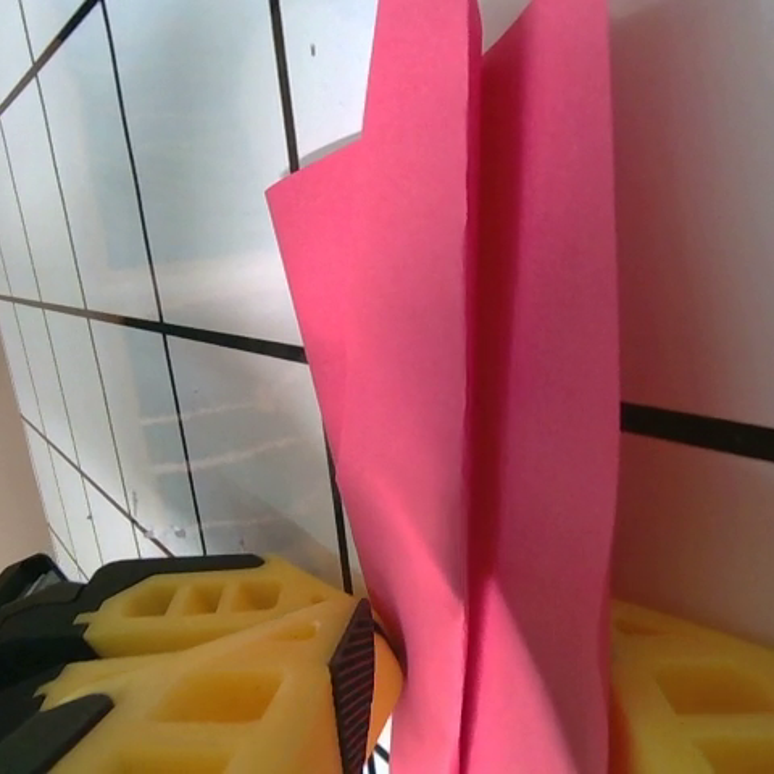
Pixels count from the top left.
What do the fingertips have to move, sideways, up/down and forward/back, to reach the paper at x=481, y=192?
Go 0.2 cm to the right, 5.9 cm up and 1.7 cm forward.

